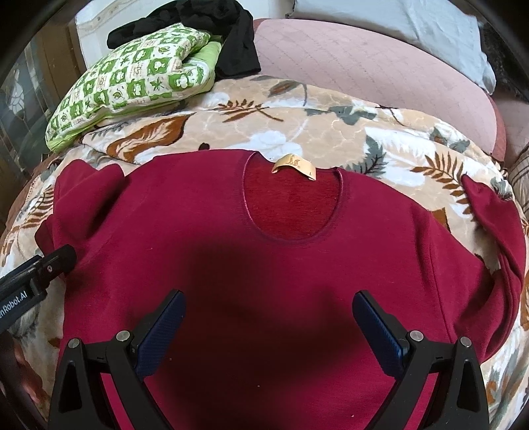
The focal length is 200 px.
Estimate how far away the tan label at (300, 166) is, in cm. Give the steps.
Real span ≈ 4.2 cm
Endpoints: (275, 162), (316, 169)
Span in the image = √((316 − 275)² + (169 − 162)²) = 42 px
Distance = focal length × real span / span in the image = 200 × 4.2 / 42 = 20.0 cm
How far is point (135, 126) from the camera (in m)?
0.281
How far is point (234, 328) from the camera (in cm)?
12.8
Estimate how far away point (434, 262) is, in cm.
14.3
